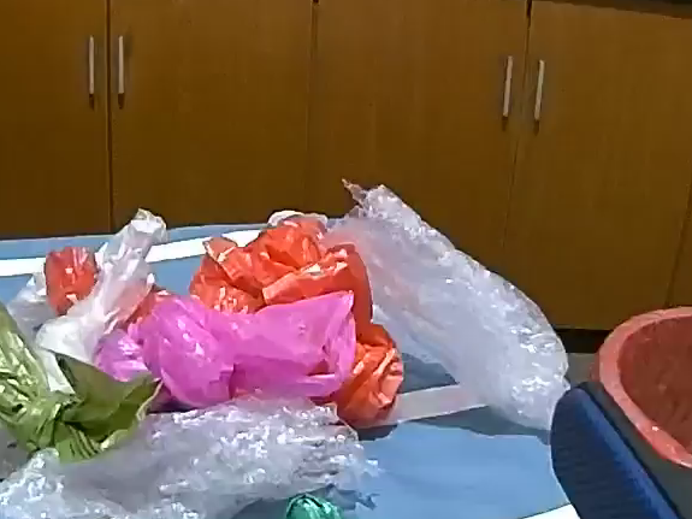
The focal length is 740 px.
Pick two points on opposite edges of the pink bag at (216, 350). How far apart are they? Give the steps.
Physical span ≈ 13.4 cm
Edges: (96, 354), (354, 347)
Span in the image = sqrt((354 - 96)^2 + (354 - 347)^2) = 258 px
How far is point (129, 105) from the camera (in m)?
1.391
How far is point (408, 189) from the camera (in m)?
1.355
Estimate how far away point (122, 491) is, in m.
0.313
